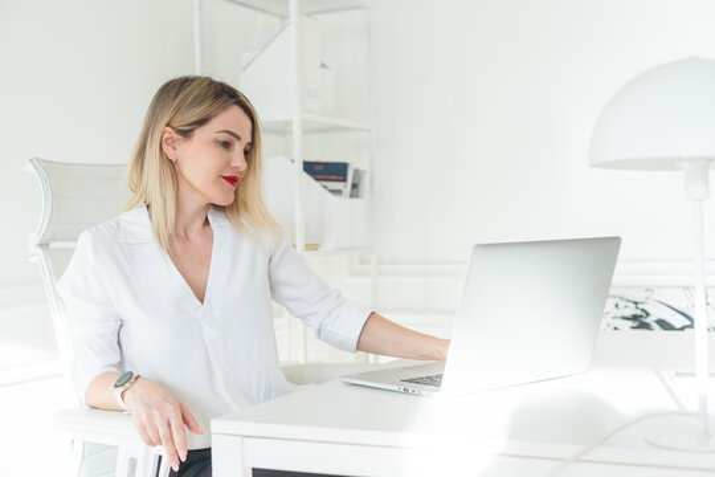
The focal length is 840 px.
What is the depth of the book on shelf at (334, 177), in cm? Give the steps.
Endpoints: (302, 169), (365, 173)
True size ≈ 20.8 cm
Size in the image = √((365 − 302)² + (173 − 169)²) = 63 px
Distance from the camera = focal length × true size / size in the image = 840 × 20.8 / 63 = 277.3 cm
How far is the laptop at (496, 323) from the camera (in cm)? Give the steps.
Endpoints: (343, 378), (592, 362)
True size ≈ 33.7 cm
Size in the image = √((592 − 343)² + (378 − 362)²) = 250 px
Distance from the camera = focal length × true size / size in the image = 840 × 33.7 / 250 = 113.2 cm
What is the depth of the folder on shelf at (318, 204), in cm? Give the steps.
Endpoints: (264, 183), (368, 239)
True size ≈ 37.1 cm
Size in the image = √((368 − 264)² + (239 − 183)²) = 118 px
Distance from the camera = focal length × true size / size in the image = 840 × 37.1 / 118 = 264.1 cm
